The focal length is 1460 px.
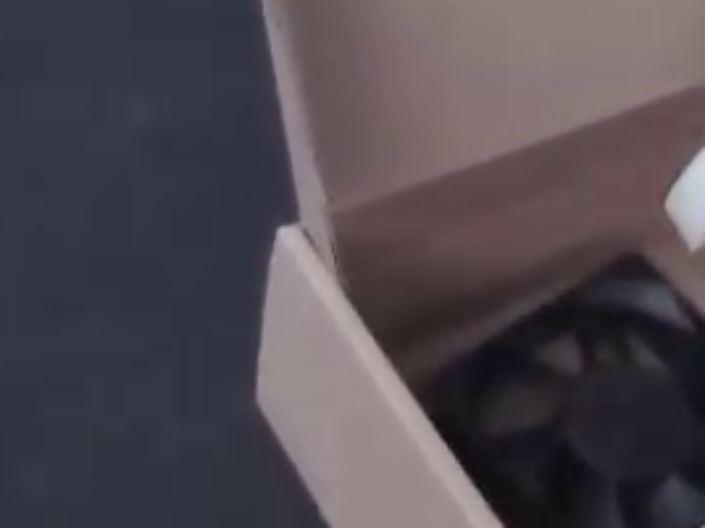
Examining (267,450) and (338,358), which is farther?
(267,450)

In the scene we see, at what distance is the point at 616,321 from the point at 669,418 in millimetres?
53

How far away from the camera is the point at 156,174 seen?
504 millimetres

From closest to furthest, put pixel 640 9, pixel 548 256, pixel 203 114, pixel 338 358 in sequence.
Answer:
1. pixel 338 358
2. pixel 640 9
3. pixel 548 256
4. pixel 203 114

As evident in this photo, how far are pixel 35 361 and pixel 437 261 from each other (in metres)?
0.130

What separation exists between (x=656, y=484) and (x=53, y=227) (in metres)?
0.219

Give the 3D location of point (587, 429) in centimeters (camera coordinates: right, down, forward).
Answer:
(6.4, 4.6, 39.2)

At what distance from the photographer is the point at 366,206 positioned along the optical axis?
15.82 inches

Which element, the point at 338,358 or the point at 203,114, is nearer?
the point at 338,358

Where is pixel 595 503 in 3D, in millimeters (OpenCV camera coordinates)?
(66, 66, 388)

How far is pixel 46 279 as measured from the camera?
470 millimetres

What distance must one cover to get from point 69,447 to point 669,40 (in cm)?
21.9

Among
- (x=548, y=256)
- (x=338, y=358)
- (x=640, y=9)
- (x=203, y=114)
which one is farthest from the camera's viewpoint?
(x=203, y=114)

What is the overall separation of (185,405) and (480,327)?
0.102 meters

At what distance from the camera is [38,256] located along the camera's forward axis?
475 mm

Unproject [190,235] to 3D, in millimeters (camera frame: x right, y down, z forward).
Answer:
(-55, -9, 490)

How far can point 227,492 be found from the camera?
1.417ft

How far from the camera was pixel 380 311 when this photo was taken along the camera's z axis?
45.0 cm

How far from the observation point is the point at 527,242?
0.459m

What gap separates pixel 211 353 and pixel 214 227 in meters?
0.052

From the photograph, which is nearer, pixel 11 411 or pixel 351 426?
pixel 351 426

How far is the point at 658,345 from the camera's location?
1.424ft

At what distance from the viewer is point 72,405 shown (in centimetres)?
44.2
